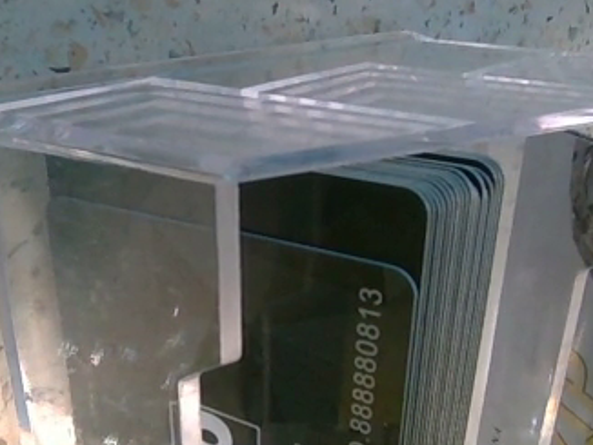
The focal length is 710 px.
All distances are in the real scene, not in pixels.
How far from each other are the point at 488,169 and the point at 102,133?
0.148ft

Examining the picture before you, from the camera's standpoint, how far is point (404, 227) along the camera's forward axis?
0.076 m

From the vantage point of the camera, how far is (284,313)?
8.4cm

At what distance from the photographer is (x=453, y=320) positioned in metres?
0.084

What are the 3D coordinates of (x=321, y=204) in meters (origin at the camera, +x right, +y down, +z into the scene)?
(0.002, -0.002, 0.078)

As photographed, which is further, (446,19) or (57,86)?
(446,19)

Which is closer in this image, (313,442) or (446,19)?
(313,442)

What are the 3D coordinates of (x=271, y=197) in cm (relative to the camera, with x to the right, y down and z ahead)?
(-0.3, -0.3, 8.0)

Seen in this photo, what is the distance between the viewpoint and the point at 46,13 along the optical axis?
99 millimetres

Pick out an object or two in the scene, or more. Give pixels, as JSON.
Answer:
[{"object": "clear plastic box", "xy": [188, 133]}]

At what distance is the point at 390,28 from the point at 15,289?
0.088 m

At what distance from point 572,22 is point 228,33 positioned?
105 mm

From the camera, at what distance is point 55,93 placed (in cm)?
10.3

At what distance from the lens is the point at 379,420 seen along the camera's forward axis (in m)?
0.084

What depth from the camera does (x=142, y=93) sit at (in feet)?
0.344

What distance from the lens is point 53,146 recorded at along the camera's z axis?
8.2cm
